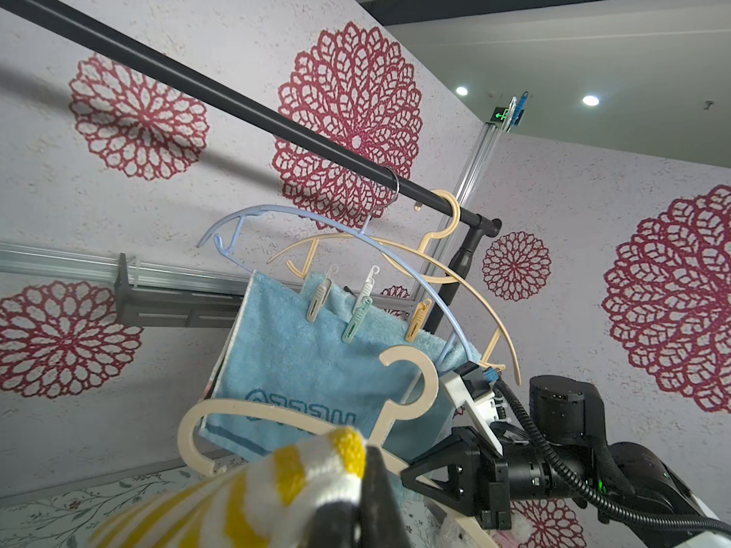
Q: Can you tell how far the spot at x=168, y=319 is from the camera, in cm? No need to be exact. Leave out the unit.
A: 51
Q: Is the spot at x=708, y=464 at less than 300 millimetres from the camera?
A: Nope
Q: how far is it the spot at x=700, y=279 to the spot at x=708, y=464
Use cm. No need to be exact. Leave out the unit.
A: 31
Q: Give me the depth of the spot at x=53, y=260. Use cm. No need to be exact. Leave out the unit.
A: 49
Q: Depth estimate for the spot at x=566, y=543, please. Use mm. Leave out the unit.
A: 80
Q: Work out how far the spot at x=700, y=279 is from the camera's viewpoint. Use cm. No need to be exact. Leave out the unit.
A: 63
